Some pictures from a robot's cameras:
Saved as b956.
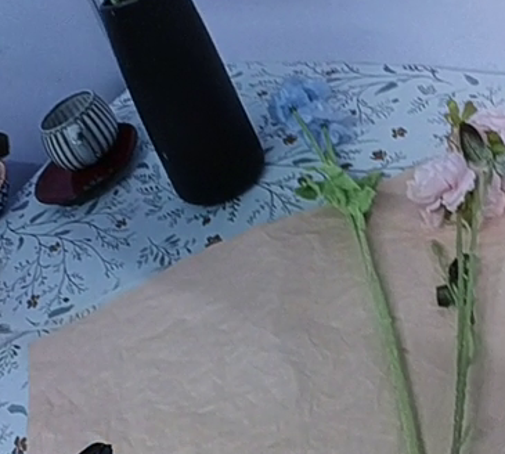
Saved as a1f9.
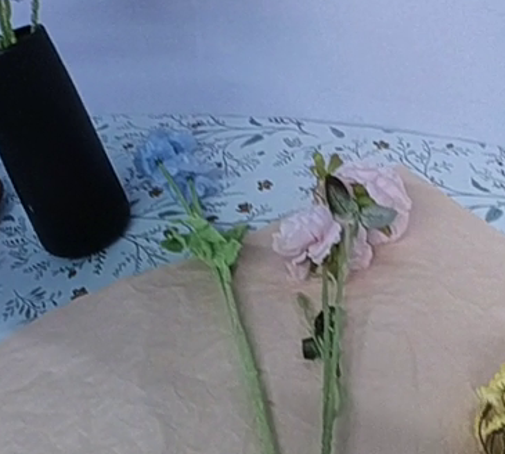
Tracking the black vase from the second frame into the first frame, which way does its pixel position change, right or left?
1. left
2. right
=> 2. right
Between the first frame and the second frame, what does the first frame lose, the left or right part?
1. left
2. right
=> 2. right
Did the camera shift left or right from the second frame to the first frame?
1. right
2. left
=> 2. left
